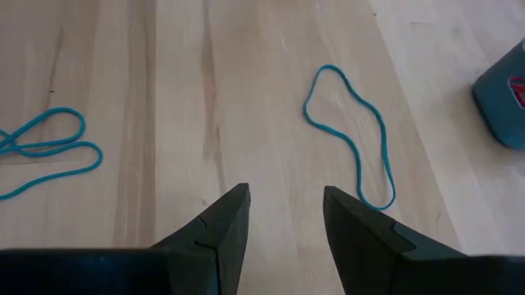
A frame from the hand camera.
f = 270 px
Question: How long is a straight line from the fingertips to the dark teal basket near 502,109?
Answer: 27.3 cm

